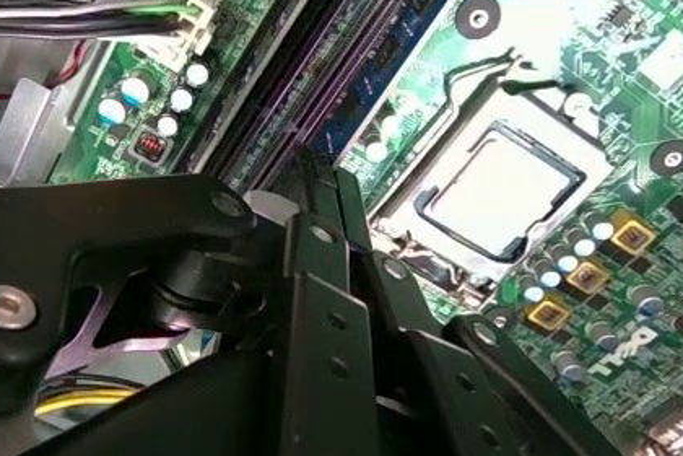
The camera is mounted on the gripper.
(1) For my lab report, what is the width of the processor socket, in inches?
Solution: 2.2 inches wide.
(2) i need the depth for the processor socket
In inches, please.
Solution: I'd estimate 7.4 inches.
